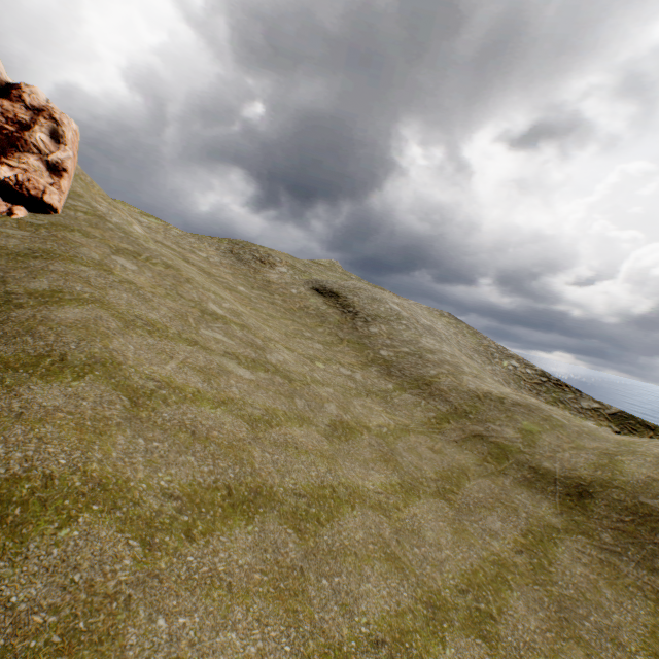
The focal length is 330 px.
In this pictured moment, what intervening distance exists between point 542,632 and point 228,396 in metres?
9.53

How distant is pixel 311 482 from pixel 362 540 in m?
1.81

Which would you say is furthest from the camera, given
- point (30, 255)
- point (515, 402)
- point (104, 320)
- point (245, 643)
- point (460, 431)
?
point (515, 402)

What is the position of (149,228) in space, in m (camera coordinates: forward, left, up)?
(30.66, 16.72, 9.44)

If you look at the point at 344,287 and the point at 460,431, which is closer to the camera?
the point at 460,431

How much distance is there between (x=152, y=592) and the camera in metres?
4.74

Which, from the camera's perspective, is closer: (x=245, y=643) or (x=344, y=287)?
(x=245, y=643)

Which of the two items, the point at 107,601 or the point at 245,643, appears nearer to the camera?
the point at 107,601

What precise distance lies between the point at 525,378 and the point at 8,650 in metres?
42.3

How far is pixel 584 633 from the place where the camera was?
7.70 m

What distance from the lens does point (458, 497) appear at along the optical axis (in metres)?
11.2

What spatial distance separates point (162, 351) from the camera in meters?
9.80

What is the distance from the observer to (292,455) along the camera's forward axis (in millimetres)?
9195

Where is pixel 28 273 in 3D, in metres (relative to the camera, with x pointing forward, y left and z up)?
(9.61, 8.78, 1.64)

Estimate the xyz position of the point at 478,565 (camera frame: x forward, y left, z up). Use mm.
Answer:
(8641, -3902, -6197)

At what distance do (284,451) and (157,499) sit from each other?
12.4ft

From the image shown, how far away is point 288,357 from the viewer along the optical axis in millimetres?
16000

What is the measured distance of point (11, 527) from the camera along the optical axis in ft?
14.6

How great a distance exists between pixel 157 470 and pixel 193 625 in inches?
105

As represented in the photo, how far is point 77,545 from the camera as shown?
4.66m

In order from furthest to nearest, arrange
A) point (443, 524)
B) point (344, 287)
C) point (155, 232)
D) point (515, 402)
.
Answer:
1. point (344, 287)
2. point (155, 232)
3. point (515, 402)
4. point (443, 524)

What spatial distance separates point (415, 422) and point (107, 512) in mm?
13401

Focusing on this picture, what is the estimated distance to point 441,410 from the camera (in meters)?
17.5
